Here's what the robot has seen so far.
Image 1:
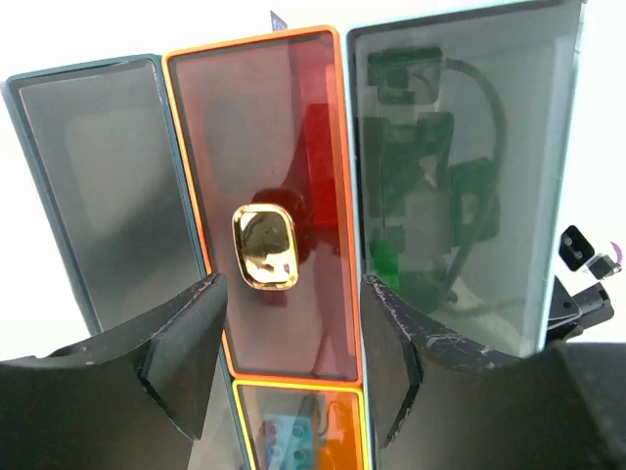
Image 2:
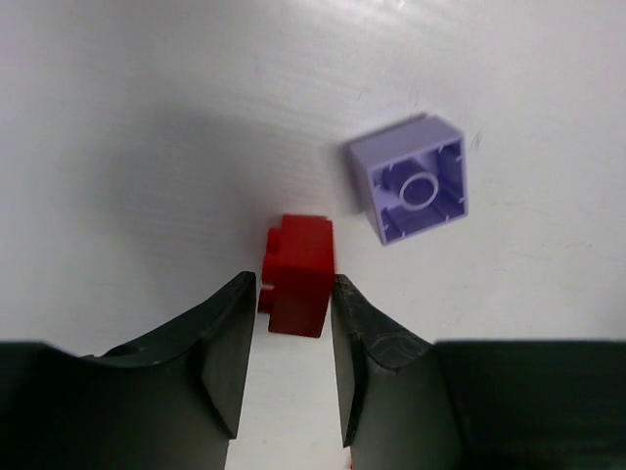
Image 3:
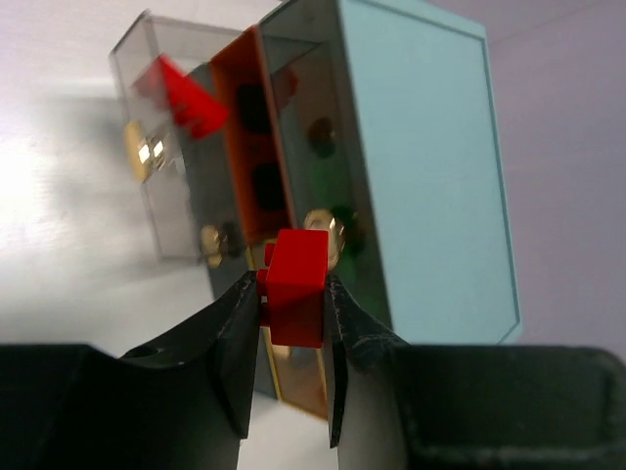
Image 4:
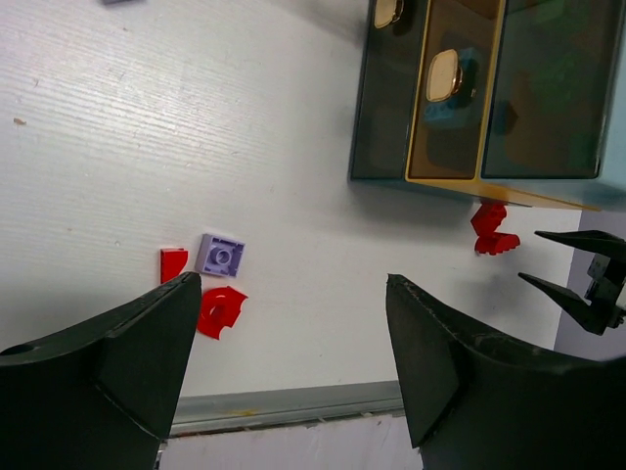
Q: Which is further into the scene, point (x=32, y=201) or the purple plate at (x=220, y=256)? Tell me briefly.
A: Looks like the purple plate at (x=220, y=256).
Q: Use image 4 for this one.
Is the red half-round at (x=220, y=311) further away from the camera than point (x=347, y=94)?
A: nope
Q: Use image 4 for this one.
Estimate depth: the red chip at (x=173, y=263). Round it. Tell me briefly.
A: Maybe 31 cm.
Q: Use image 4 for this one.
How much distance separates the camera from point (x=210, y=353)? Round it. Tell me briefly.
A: Estimated at 36 cm.
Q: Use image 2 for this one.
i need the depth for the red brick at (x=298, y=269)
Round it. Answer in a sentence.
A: The depth is 13 cm.
